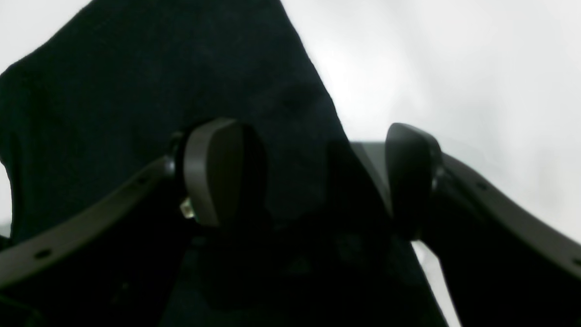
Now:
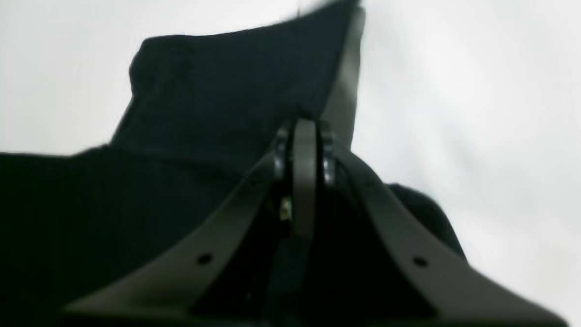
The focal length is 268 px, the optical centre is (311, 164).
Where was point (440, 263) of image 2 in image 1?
on the gripper
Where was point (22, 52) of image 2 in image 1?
out of view
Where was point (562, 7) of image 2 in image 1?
out of view
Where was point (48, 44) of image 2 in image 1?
out of view
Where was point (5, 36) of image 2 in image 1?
out of view
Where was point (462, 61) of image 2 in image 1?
[459, 119]
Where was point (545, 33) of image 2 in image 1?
[572, 86]
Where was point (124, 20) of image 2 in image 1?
out of view
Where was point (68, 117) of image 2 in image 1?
out of view
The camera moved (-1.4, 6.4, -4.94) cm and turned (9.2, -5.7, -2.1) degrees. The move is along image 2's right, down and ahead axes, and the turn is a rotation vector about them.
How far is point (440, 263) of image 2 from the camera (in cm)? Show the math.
Match in image 1: it moves with the camera, so can't triangulate
Depth: about 5.7 cm
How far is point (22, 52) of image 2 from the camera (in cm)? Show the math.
Match in image 1: out of view, so can't triangulate
Depth: about 26.2 cm
